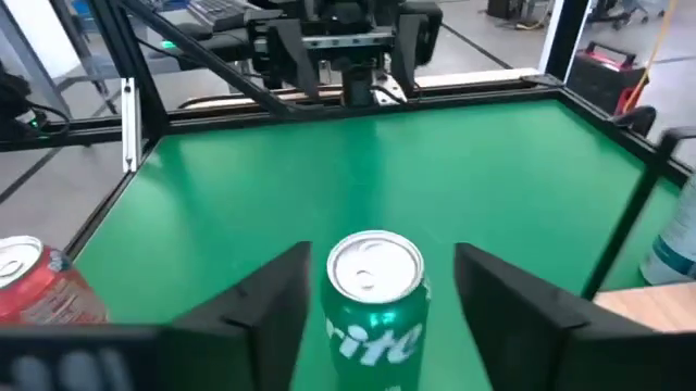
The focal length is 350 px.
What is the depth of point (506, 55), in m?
3.24
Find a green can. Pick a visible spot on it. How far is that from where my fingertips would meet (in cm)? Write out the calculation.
Where the fingertips would meet: pixel (387, 256), depth ≈ 10.9 cm
Green can: pixel (373, 304), depth ≈ 17.4 cm
Ahead = object depth - fingertip depth = 17.4 - 10.9 = 6.5 cm
Right of the fingertips ≈ 0.0 cm
Down from the fingertips ≈ 3.5 cm
Total distance = √(ahead² + right² + down²) = √(6.5² + 0.0² + 3.5²) = 7.4 cm
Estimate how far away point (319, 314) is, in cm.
31.7
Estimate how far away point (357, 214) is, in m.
0.42
